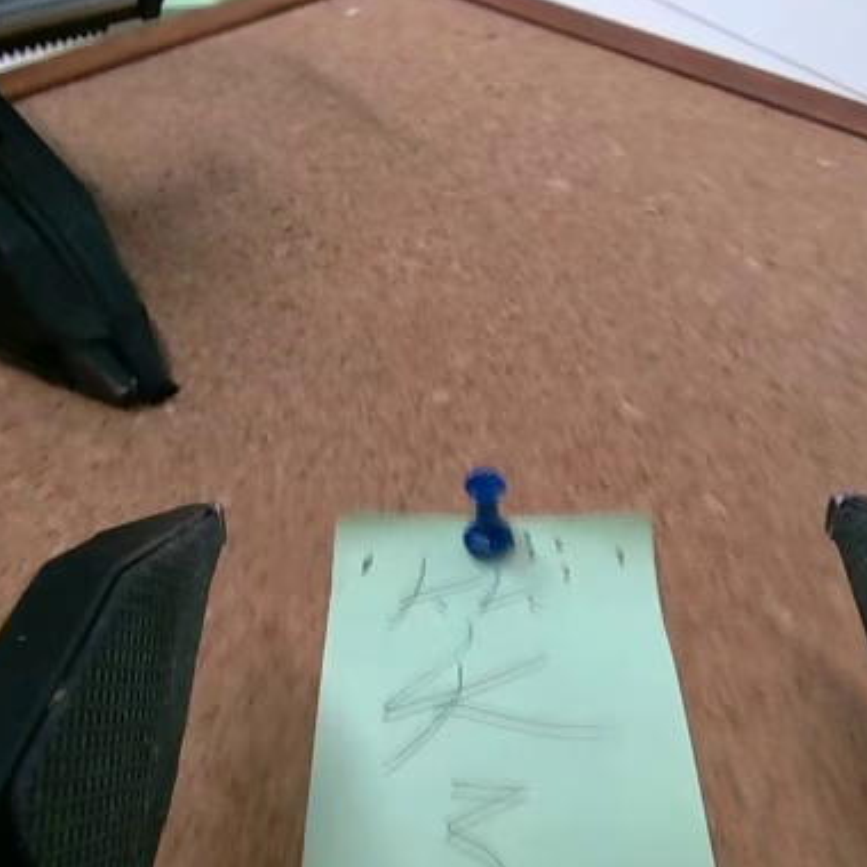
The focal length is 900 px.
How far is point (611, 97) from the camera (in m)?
0.27
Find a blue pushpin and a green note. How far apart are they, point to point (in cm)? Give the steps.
Blue pushpin: pixel (488, 534), depth ≈ 14.2 cm
Green note: pixel (508, 836), depth ≈ 11.3 cm
Offset in the image plane ≈ 3.5 cm
Depth offset = 14.2 − 11.3 = 2.9 cm
Distance = √(offset in the image plane² + depth offset²) = √(3.5² + 2.9²) = 4.5 cm
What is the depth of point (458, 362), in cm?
17.9
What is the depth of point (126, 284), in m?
0.17
